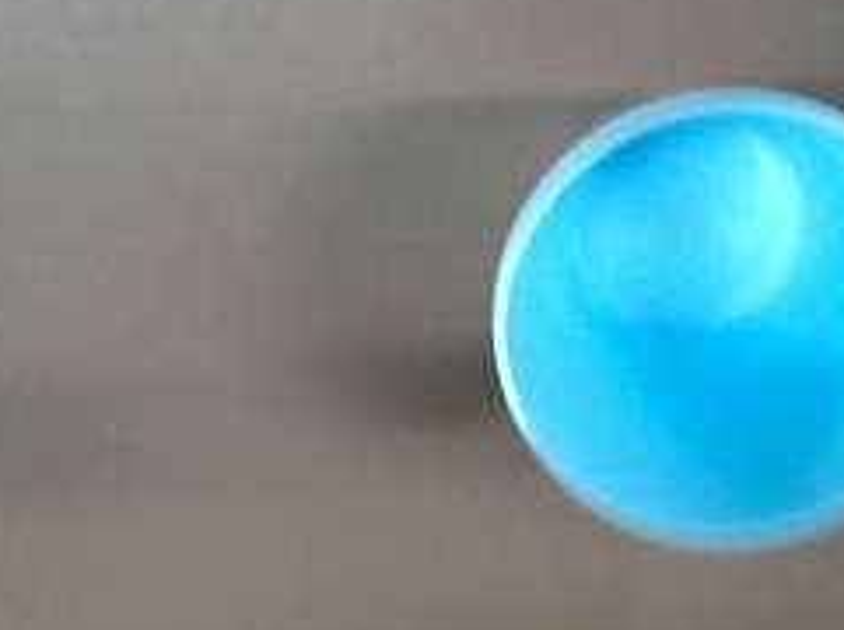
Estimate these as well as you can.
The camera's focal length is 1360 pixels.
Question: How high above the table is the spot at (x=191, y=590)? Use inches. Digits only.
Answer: 0.0

